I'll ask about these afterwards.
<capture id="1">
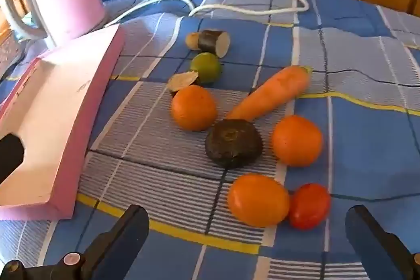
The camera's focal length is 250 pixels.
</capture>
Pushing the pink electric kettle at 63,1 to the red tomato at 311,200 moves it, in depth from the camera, closer
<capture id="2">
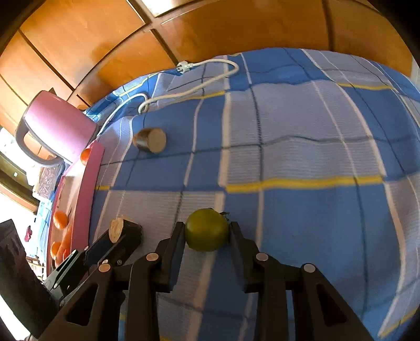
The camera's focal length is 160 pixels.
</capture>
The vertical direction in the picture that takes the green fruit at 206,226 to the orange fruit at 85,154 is up.
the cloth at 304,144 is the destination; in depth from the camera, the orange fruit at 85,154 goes closer
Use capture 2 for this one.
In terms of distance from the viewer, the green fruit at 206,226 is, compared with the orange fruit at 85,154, closer.
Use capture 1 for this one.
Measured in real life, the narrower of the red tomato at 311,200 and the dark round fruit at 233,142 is the red tomato.
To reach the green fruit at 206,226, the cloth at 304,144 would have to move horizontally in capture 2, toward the left.
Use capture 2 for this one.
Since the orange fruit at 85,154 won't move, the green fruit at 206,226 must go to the left in the image to meet it.
